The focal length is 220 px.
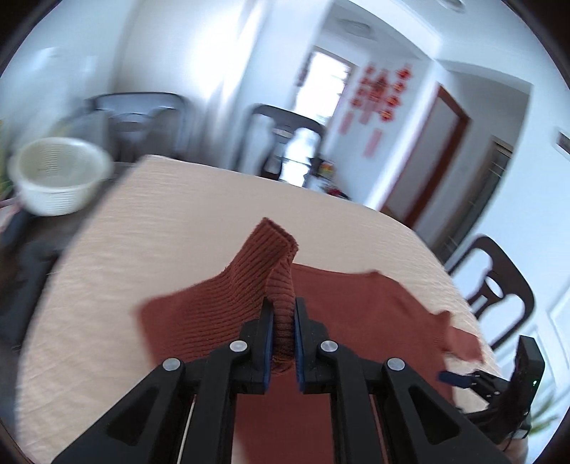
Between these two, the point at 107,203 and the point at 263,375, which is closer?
the point at 263,375

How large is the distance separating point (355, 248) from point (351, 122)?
3131 millimetres

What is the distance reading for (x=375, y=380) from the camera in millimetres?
60

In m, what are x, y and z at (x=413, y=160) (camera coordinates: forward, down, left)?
(2.326, -1.092, -1.706)

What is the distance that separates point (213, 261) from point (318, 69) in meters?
3.712

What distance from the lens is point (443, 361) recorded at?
0.809ft

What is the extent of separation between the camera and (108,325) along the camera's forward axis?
172 mm

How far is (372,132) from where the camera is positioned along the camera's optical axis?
237.7cm

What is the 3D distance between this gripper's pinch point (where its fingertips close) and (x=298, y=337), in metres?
0.047

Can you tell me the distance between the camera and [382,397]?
5.6cm

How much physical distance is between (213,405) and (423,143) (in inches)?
123.28

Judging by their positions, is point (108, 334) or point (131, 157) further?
point (131, 157)

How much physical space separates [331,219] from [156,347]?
45.6 cm

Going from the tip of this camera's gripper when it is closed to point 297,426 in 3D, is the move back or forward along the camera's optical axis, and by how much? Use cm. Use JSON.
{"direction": "forward", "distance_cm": 2.7}

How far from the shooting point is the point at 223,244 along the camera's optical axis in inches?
13.21

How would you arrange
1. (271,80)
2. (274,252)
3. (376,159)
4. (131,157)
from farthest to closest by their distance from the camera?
(376,159)
(271,80)
(131,157)
(274,252)

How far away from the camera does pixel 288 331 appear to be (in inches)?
3.94

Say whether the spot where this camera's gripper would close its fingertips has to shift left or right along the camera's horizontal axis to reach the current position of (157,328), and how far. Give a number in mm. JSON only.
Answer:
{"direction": "left", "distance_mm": 124}

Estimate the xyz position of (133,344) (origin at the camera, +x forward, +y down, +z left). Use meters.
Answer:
(0.171, 0.102, 0.153)

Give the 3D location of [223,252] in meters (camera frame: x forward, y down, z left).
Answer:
(0.322, 0.012, 0.087)

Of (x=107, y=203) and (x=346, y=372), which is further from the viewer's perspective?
(x=107, y=203)

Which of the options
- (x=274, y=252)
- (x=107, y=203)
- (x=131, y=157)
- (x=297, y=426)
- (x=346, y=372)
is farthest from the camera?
(x=131, y=157)

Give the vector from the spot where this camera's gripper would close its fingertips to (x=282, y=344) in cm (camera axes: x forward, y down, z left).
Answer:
(-3.3, 1.2, -0.1)

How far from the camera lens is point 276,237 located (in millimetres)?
115

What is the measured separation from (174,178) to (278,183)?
27.8cm

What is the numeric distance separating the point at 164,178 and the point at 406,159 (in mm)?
2544

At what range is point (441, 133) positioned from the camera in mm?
2136
